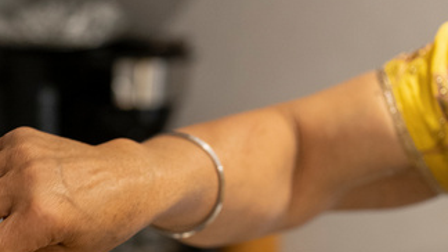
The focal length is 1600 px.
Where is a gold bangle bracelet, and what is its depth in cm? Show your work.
Pixel: (217, 198)
Endpoints: (197, 233), (205, 141)
Apparent size = sqrt((205 - 197)**2 + (233 - 141)**2) = 92 px
Real size ~ 6.5 cm
Distance from the camera = focal length * real size / apparent size = 1600 * 6.5 / 92 = 113.0 cm
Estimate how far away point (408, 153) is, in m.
1.161
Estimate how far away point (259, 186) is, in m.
1.154
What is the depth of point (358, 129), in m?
1.160
